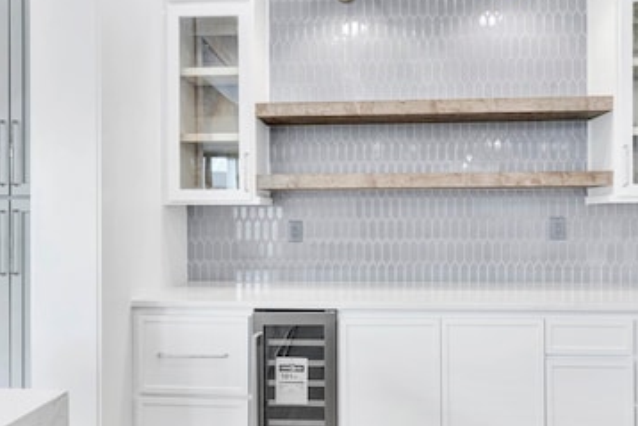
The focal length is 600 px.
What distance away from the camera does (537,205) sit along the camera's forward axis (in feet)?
10.3

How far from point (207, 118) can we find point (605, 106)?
1.92m

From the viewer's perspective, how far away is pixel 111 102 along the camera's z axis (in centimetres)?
250

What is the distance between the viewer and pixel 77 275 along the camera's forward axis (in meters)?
2.40

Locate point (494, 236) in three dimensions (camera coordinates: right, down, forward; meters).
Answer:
(0.94, 0.12, 3.17)

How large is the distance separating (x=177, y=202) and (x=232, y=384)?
949 mm

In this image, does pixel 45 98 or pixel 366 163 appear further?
pixel 366 163

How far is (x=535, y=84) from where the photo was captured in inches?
125

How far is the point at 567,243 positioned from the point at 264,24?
78.5 inches

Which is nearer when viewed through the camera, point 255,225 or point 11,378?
point 11,378

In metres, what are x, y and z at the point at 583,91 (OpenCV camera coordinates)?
(1.40, -0.64, 3.13)

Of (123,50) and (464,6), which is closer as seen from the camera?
(123,50)

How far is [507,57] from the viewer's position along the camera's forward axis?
3198 millimetres

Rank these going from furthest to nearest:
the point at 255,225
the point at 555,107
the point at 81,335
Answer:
the point at 255,225 → the point at 555,107 → the point at 81,335

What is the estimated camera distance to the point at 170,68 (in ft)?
9.91

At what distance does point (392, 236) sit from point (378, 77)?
2.84ft

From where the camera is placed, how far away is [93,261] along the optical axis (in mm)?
2394

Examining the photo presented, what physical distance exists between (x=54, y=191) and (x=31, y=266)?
0.34 m

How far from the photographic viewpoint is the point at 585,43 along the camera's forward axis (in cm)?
312

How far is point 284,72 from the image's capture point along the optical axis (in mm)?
3356

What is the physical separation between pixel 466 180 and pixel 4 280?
215 centimetres

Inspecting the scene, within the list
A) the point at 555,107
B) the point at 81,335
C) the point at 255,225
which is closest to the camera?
the point at 81,335

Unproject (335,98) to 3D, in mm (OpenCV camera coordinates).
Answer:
(98, -622, 3314)
